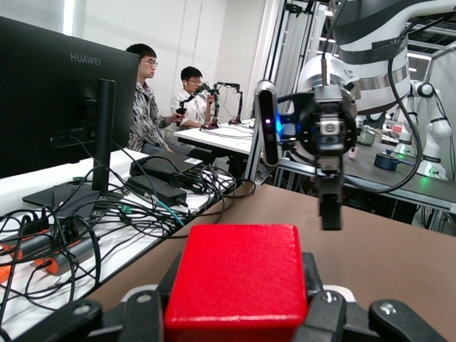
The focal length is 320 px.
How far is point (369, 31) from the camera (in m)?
0.448
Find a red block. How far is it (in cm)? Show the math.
Pixel: (239, 290)
Endpoints: (174, 283), (304, 283)
Apparent size = 304 - 174 = 130 px
Physical size ~ 4.9 cm
Distance from the camera = focal length * physical size / apparent size = 320 * 4.9 / 130 = 12.1 cm
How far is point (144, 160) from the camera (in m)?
1.067
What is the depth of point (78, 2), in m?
2.434
